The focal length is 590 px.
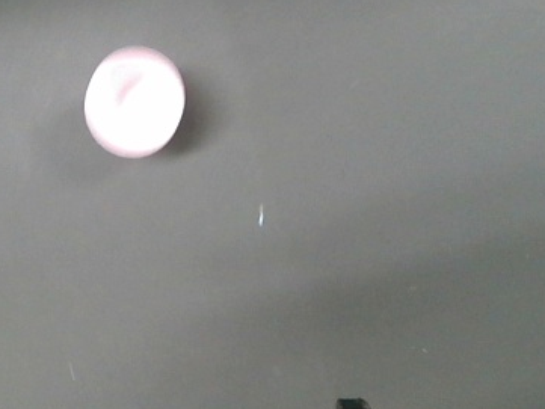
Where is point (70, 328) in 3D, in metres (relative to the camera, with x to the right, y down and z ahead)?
(-0.197, 0.121, 0.549)

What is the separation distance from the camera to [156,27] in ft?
1.722

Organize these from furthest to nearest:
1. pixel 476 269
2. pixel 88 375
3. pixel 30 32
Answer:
pixel 476 269 → pixel 88 375 → pixel 30 32

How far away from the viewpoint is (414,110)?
1.856ft

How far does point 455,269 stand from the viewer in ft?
1.941

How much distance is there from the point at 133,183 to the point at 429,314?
0.316 m

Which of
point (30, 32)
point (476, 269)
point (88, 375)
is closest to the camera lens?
point (30, 32)

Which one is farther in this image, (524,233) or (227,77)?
(524,233)

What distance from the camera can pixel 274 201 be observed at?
560mm

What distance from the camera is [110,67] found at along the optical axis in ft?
1.477

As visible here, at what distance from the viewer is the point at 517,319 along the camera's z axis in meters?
0.607

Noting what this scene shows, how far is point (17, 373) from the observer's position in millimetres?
548

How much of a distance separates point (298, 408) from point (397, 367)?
10.7 cm

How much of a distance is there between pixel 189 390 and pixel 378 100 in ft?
1.096

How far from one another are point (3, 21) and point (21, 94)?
0.066m

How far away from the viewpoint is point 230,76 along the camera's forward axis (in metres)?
0.539

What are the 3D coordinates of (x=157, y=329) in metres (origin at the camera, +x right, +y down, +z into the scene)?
(-0.113, 0.123, 0.561)

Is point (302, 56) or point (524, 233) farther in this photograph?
point (524, 233)

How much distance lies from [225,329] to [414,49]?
1.044 feet

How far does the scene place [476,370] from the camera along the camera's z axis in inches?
23.94

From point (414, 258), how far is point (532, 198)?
0.126m

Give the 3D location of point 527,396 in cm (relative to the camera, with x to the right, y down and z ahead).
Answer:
(25.6, 19.5, 61.9)

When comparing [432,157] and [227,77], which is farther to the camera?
[432,157]
